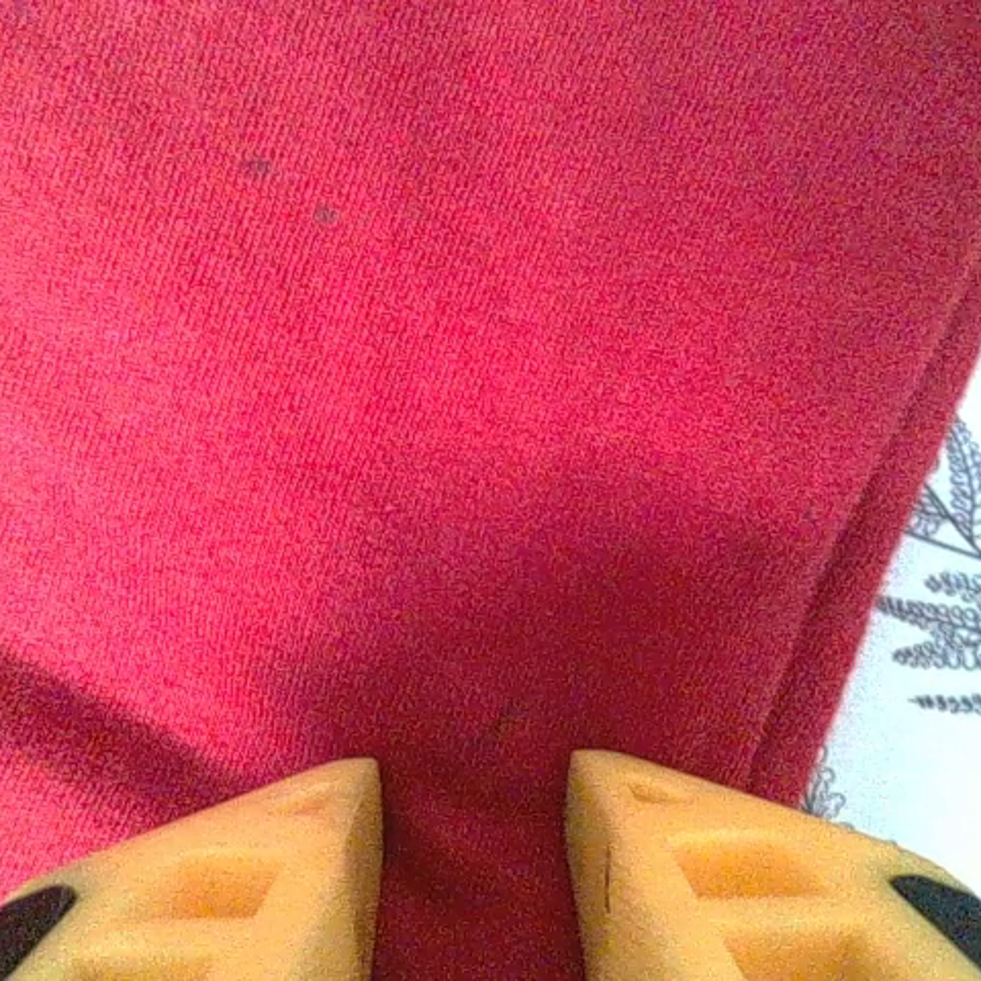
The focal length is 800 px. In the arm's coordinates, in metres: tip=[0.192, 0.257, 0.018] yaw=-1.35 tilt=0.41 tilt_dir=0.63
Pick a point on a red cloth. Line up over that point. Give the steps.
Red cloth: pixel (444, 389)
Where the gripper would land: (480, 794)
Gap right in the picture: about -0.003 m
Gap up in the picture: about 0.047 m
Picture right, in the arm's axes = (cos(yaw), sin(yaw)) = (cos(-1.35), sin(-1.35)) = (0.219, -0.976)
Picture up, in the arm's axes = (-sin(yaw), cos(yaw)) = (0.976, 0.219)
Move = gap right * picture right + gap up * picture up = -0.003 * (0.219, -0.976) + 0.047 * (0.976, 0.219) = (0.045, 0.013) m
Goal = tip + move = (0.192, 0.257) + (0.045, 0.013) = (0.237, 0.270) m
Length of the move = sqrt(0.045^2 + 0.013^2) = 0.047 m
Lined up already (within 0.02 m)? 0.047 >= 0.02, so no
